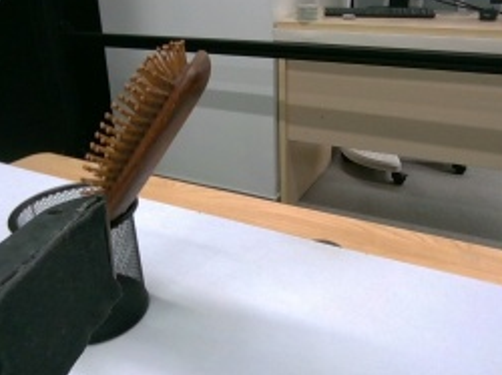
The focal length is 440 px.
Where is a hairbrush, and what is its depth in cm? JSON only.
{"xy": [157, 99], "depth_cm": 26.0}
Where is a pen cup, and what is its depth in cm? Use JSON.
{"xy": [125, 317], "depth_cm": 34.1}
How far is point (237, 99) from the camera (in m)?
1.59
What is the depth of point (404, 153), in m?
1.47
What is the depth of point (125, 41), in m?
1.34
